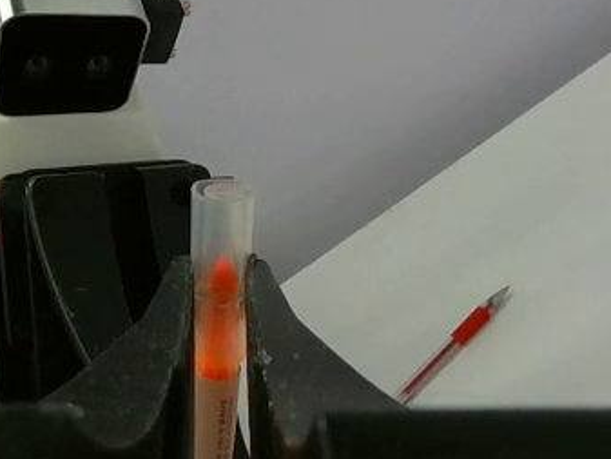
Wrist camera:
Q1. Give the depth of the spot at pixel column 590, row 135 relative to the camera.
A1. 24.0 in

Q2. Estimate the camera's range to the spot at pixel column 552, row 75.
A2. 30.1 in

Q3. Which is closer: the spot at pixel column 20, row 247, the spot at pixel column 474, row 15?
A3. The spot at pixel column 20, row 247

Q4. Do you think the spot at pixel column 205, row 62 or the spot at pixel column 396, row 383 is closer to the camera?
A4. The spot at pixel column 396, row 383

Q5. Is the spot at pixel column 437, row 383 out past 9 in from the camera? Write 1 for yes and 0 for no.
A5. 1

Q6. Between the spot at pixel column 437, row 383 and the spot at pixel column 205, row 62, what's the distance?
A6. 14.9 in

